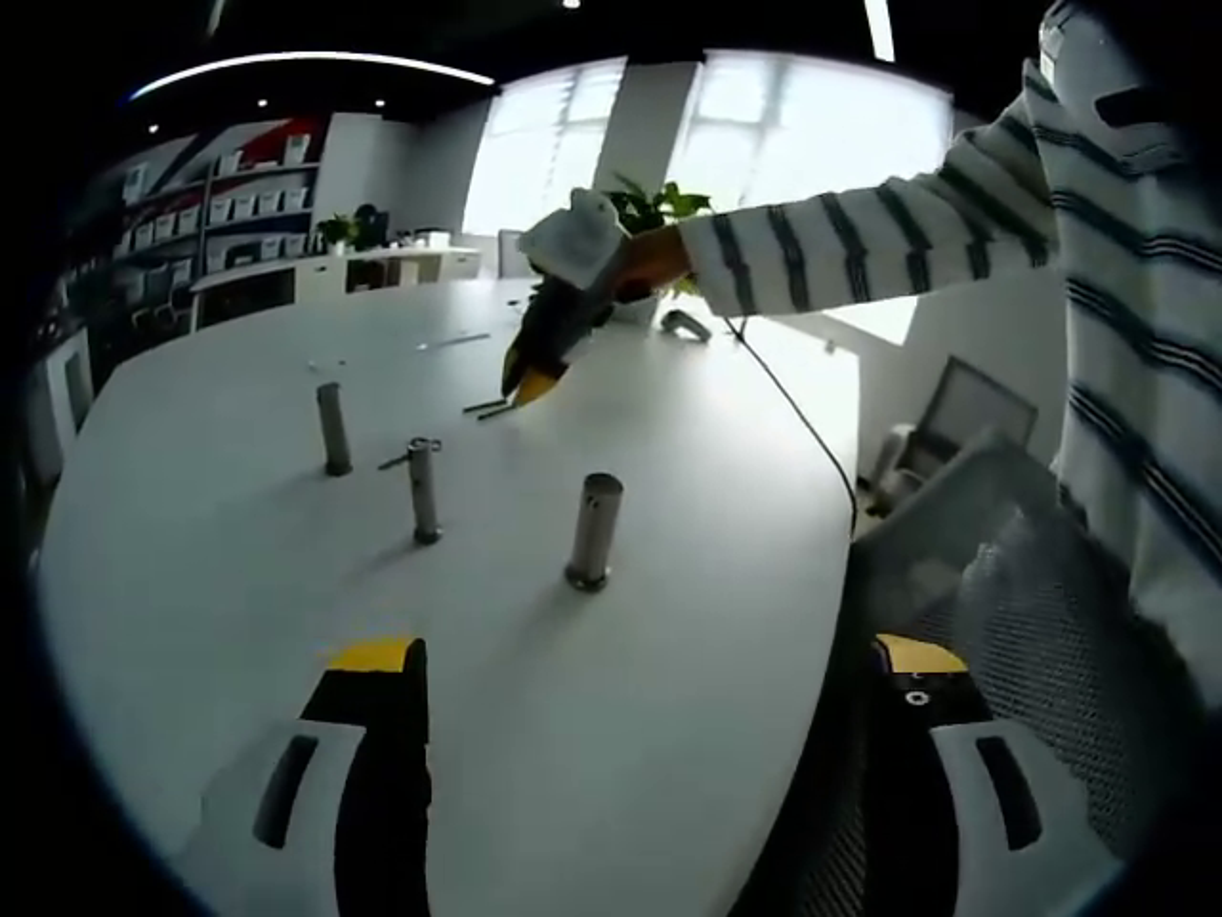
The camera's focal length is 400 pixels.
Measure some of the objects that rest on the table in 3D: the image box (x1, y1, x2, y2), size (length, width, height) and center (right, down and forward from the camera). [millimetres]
- metal cylinder: [565, 472, 624, 592], [21, 14, 65], [-8, 42, 207] mm

